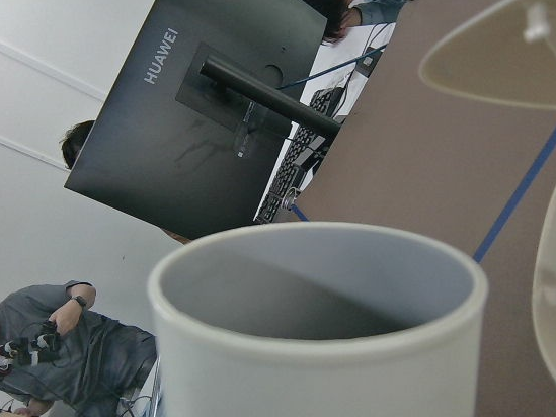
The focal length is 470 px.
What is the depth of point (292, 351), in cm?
8.4
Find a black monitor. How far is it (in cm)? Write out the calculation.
Location: (179, 153)
Endpoints: (126, 61), (288, 131)
Size in the image = √((288 - 126)² + (131 - 61)²) = 176 px
Real size ≈ 31.4 cm
Depth = focal length · real size / size in the image = 470 · 31.4 / 176 = 83.9 cm
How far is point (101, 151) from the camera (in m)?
0.76
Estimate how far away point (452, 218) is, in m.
0.45
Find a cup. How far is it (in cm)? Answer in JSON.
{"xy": [376, 357], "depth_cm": 8.5}
